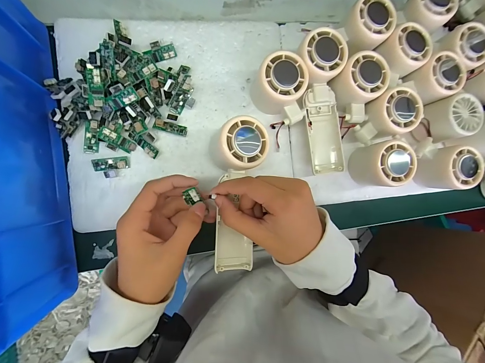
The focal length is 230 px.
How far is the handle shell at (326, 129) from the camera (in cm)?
29.8
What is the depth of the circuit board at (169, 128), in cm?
27.9
